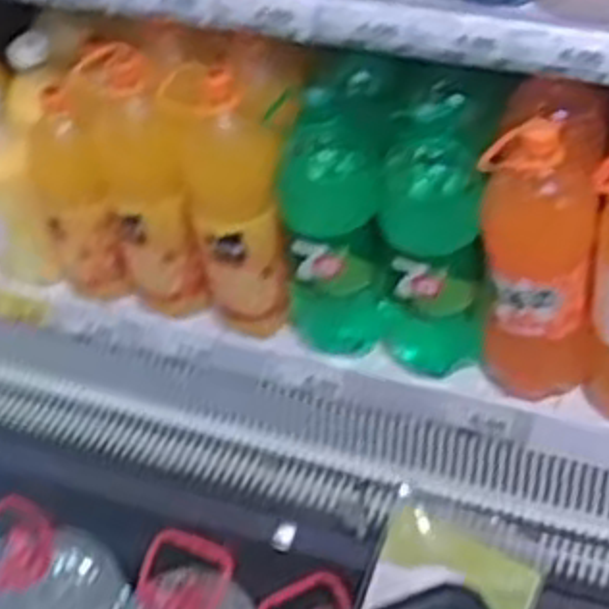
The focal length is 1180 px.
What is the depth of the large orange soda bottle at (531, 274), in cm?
113.0
